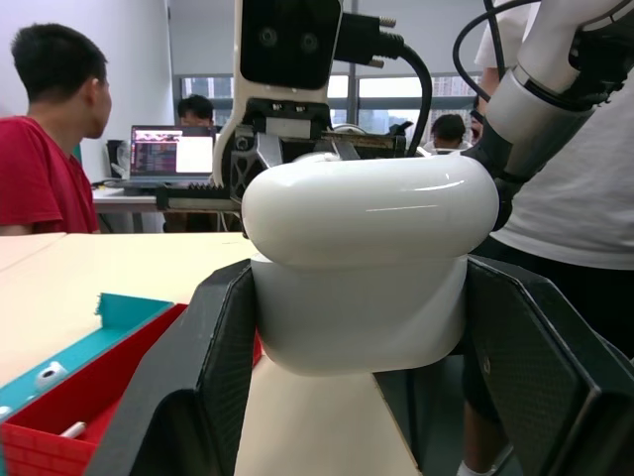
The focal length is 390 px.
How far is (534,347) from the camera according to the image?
0.067 m

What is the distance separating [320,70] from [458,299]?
0.410ft

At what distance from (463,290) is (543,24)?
9.83 inches

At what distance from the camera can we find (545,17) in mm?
250

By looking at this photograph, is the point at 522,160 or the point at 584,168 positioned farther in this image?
the point at 584,168

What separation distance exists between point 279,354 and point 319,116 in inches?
4.72

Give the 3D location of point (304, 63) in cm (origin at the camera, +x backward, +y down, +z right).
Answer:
(-17.2, -7.8, -0.5)

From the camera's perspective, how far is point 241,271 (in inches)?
3.49

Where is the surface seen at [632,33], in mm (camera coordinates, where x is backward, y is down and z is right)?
(-222, -119, 183)

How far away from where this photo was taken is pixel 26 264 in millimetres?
609

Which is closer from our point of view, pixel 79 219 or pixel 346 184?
pixel 346 184

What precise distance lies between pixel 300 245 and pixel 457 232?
0.102 ft

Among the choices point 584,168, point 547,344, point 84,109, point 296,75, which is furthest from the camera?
point 84,109

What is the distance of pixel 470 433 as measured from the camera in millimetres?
876

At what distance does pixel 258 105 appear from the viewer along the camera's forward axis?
0.173 metres

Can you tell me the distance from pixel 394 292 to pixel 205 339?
4.3 cm

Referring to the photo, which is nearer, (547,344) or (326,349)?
(547,344)

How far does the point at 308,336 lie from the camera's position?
0.293ft

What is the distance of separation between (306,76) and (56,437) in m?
0.197

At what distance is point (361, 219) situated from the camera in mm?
75

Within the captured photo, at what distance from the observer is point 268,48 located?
167 millimetres

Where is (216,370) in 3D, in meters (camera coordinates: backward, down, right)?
(-0.063, 0.021, -0.016)

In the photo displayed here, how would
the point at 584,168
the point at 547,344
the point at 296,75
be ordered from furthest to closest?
1. the point at 584,168
2. the point at 296,75
3. the point at 547,344
